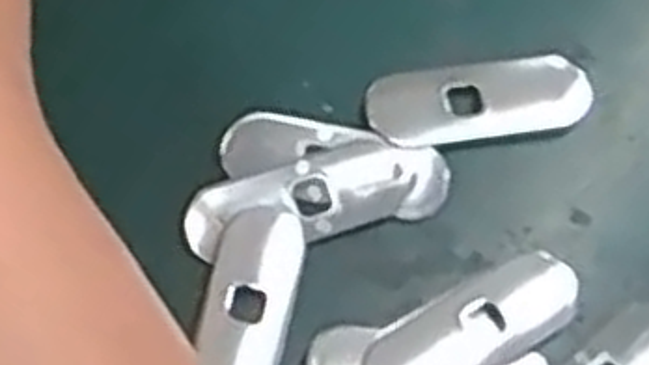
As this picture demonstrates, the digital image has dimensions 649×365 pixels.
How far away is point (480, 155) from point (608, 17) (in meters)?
0.049

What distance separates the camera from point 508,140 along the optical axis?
30.3cm

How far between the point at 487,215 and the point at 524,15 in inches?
2.03

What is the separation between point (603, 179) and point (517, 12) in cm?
4.5

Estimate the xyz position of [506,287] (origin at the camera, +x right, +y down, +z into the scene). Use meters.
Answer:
(0.039, 0.023, 0.288)

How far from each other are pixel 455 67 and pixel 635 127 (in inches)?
1.70

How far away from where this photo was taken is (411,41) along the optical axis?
12.18 inches

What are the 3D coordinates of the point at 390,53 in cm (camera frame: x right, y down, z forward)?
(1.5, -3.0, 30.8)

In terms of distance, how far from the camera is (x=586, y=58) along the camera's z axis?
31.5 cm

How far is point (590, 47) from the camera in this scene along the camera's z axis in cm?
31.6

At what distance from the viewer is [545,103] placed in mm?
305

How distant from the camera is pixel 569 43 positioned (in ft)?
1.034

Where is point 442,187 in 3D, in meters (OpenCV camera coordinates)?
(0.026, 0.001, 0.299)

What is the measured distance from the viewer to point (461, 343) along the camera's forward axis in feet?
0.929

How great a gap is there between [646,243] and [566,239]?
0.018m

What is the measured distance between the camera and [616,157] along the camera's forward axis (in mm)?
307

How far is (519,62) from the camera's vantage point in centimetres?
31.1

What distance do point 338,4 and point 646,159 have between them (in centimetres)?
7.9
